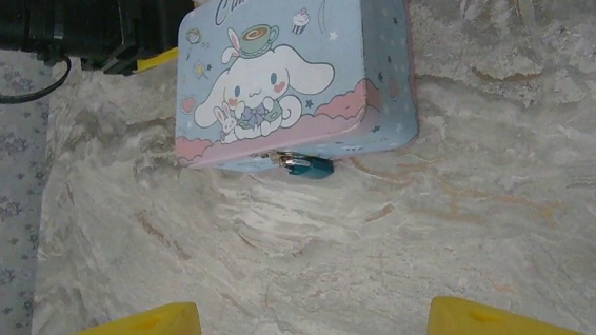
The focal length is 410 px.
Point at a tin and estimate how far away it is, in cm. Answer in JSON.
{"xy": [293, 58], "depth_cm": 25.8}
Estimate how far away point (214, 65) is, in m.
0.307
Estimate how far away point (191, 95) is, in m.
0.321
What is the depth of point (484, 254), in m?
0.243
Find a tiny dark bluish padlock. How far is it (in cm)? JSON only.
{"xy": [311, 165], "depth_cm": 30.2}
